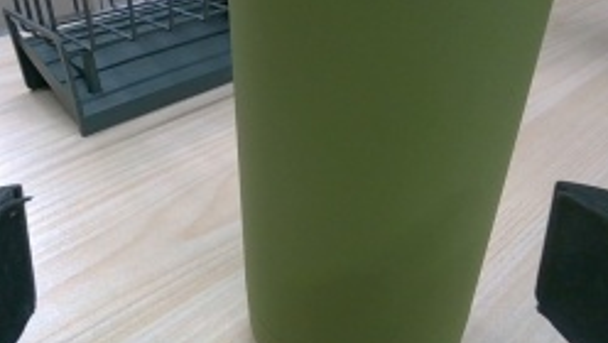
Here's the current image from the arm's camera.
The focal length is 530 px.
### Could you estimate how far the spot at (388, 3) is from the camera, in cm?
~9.3 centimeters

### What's the z-distance of the spot at (513, 15) from the camera, in cm?
~10.0 centimeters

### Is the spot at (221, 64) set back farther from the camera than the spot at (334, 99)?
yes

### Any idea how far the spot at (381, 287) is from the spot at (503, 126), in cm?
~4.6 centimeters

### From the camera, how far is the spot at (503, 126), in cm?
~11.5 centimeters

### From the camera, how far is the spot at (62, 118), in cm?
~32.2 centimeters

